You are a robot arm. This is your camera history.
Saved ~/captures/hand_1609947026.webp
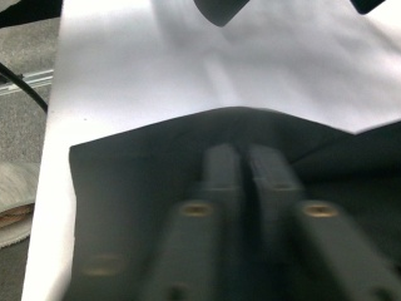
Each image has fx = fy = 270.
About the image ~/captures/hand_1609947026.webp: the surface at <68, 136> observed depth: 0.145 m
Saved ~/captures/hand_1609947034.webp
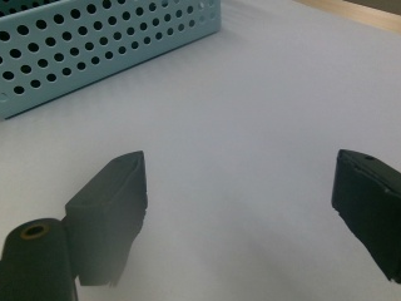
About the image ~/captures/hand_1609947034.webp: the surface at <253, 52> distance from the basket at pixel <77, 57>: 0.185 m
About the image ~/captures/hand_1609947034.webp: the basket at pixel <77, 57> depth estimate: 0.271 m
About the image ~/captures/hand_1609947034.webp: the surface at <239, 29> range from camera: 0.346 m
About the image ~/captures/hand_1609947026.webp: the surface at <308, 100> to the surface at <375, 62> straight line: 0.053 m
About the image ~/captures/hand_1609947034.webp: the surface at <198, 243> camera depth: 0.163 m
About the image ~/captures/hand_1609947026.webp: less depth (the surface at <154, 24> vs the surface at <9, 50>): The surface at <154, 24>
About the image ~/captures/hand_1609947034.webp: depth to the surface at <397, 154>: 0.186 m
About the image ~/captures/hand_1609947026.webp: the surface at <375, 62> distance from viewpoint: 0.153 m
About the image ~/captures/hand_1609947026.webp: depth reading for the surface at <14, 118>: 1.044 m
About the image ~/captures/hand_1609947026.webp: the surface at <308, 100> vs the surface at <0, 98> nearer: The surface at <308, 100>
